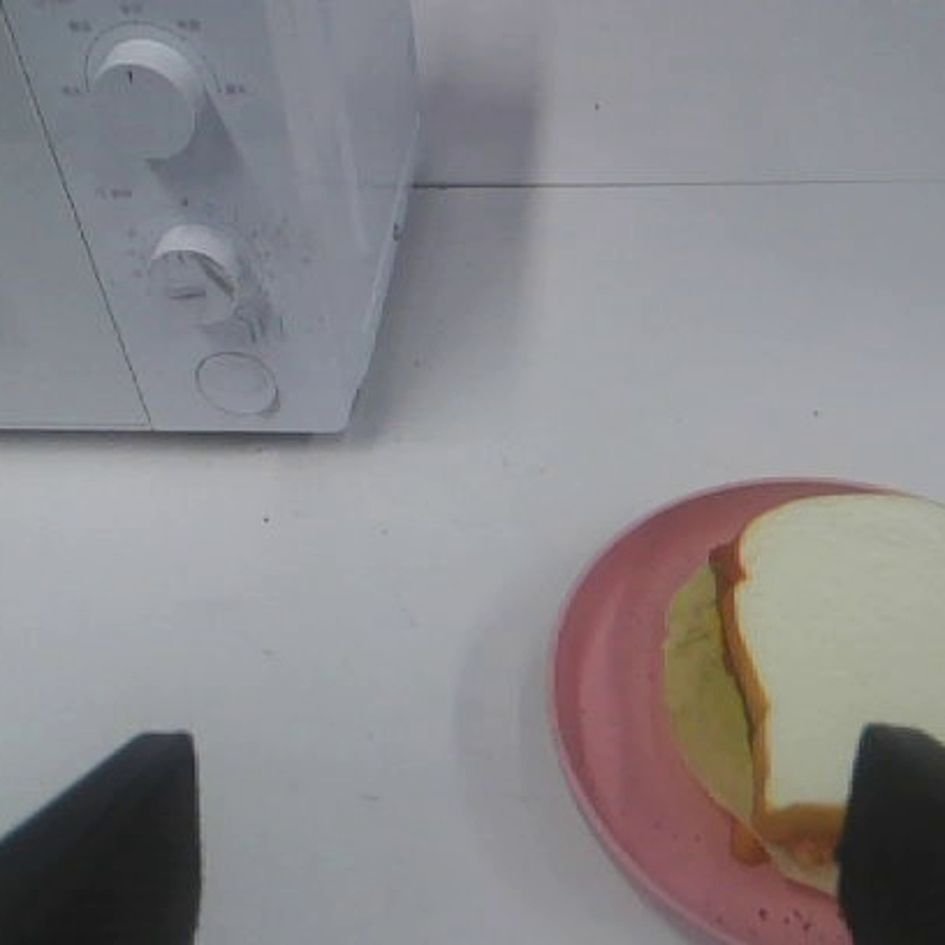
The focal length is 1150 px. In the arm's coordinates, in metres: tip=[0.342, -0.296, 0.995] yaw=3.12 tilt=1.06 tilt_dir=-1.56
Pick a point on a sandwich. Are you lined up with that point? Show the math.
Sandwich: pixel (853, 612)
Where the gripper would land if lowered vertically: below the image
Gap right in the image ≈ 0.114 m
Gap up in the image ≈ 0.183 m
Image right, in the arm's axes = (cos(yaw), sin(yaw)) = (cos(3.12), sin(3.12)) = (-1.000, 0.022)
Image up, in the arm's axes = (-sin(yaw), cos(yaw)) = (-0.022, -1.000)
Move = gap right × image right + gap up × image up = 0.114 × (-1.000, 0.022) + 0.183 × (-0.022, -1.000) = (-0.118, -0.180) m
Goal = tip + move = (0.342, -0.296) + (-0.118, -0.180) = (0.224, -0.476) m
Distance to move = √((-0.118)² + (-0.180)²) = 0.215 m
Lined up (within 0.02 m)? 0.215 ≥ 0.02, so no
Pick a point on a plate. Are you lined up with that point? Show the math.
Plate: pixel (656, 823)
Where the gripper would land if lowered vertically: below the image
Gap right in the image ≈ 0.042 m
Gap up in the image ≈ 0.124 m
Image right, in the arm's axes = (cos(yaw), sin(yaw)) = (cos(3.12), sin(3.12)) = (-1.000, 0.022)
Image up, in the arm's axes = (-sin(yaw), cos(yaw)) = (-0.022, -1.000)
Move = gap right × image right + gap up × image up = 0.042 × (-1.000, 0.022) + 0.124 × (-0.022, -1.000) = (-0.045, -0.123) m
Goal = tip + move = (0.342, -0.296) + (-0.045, -0.123) = (0.297, -0.419) m
Distance to move = √((-0.045)² + (-0.123)²) = 0.131 m
Lined up (within 0.02 m)? 0.131 ≥ 0.02, so no
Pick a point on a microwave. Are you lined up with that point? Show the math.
Microwave: pixel (70, 214)
Where the gripper would land if lowered vertically: below the image
Gap right in the image ≈ -0.180 m
Gap up in the image ≈ 0.337 m
Image right, in the arm's axes = (cos(yaw), sin(yaw)) = (cos(3.12), sin(3.12)) = (-1.000, 0.022)
Image up, in the arm's axes = (-sin(yaw), cos(yaw)) = (-0.022, -1.000)
Move = gap right × image right + gap up × image up = -0.180 × (-1.000, 0.022) + 0.337 × (-0.022, -1.000) = (0.173, -0.341) m
Goal = tip + move = (0.342, -0.296) + (0.173, -0.341) = (0.515, -0.637) m
Distance to move = √(0.173² + (-0.341)²) = 0.382 m
Lined up (within 0.02 m)? 0.382 ≥ 0.02, so no
